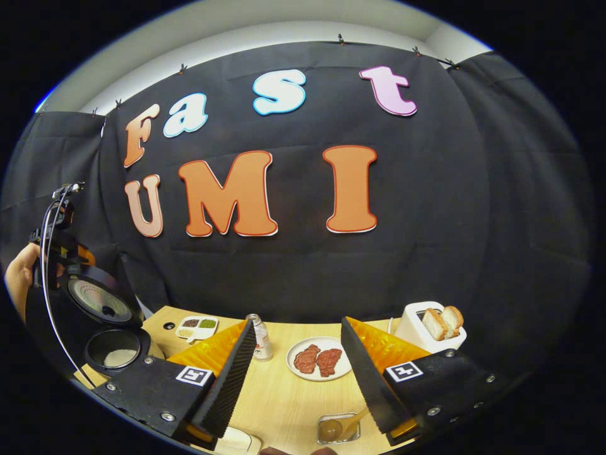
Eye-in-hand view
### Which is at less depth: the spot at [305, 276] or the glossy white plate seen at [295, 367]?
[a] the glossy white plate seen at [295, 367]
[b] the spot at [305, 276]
[a] the glossy white plate seen at [295, 367]

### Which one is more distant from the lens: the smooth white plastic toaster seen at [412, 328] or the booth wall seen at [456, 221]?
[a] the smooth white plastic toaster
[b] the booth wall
[b] the booth wall

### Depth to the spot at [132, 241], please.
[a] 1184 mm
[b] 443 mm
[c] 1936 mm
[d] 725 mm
[d] 725 mm

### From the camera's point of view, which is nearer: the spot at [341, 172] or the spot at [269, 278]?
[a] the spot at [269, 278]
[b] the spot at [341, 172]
[b] the spot at [341, 172]

